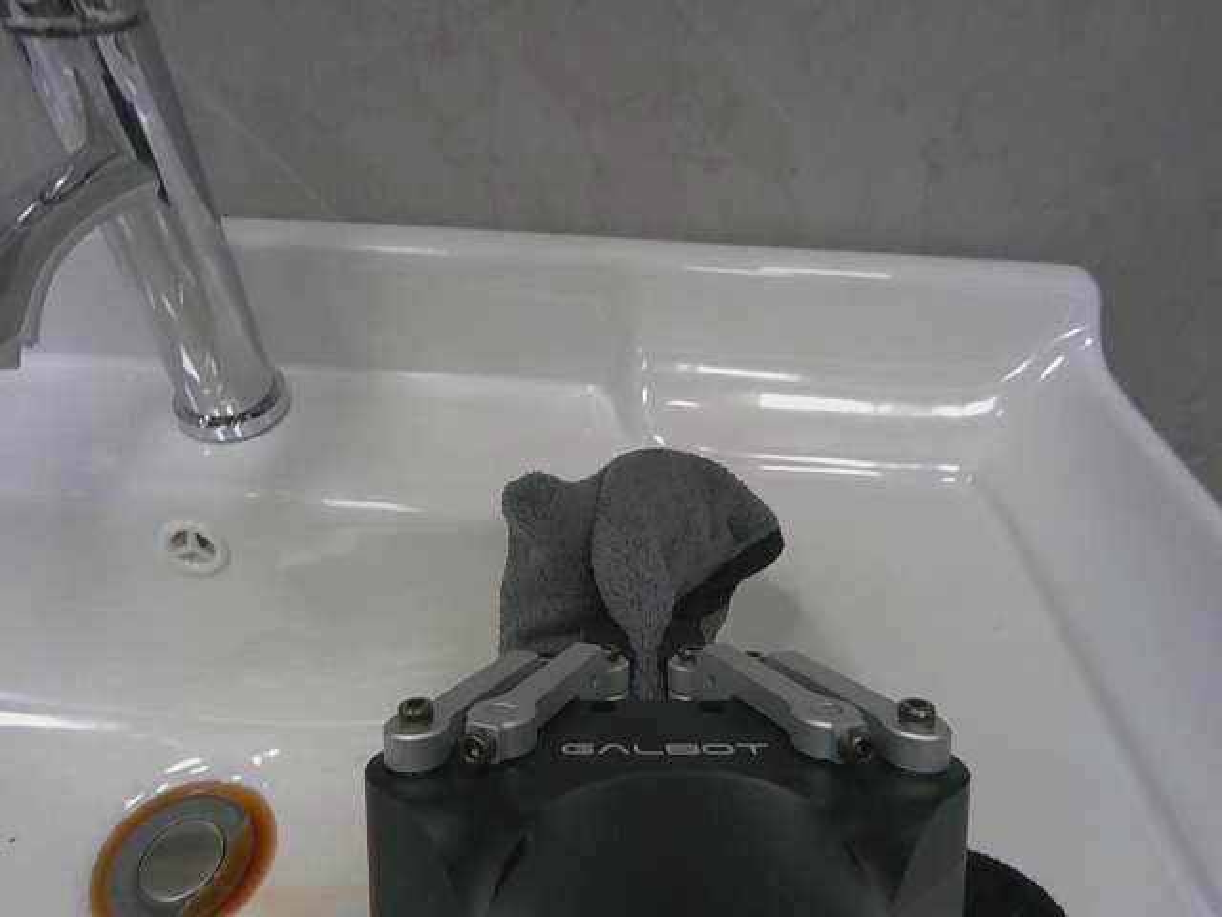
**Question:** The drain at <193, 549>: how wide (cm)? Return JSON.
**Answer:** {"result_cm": 2.8}

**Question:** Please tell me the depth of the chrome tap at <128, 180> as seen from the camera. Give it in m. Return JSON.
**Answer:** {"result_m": 0.251}

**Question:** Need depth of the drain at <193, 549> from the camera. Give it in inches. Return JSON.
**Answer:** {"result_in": 12.6}

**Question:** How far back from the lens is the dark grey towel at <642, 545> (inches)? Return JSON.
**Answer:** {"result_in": 7.4}

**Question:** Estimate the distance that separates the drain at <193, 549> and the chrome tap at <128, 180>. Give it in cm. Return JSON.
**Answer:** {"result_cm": 15.1}

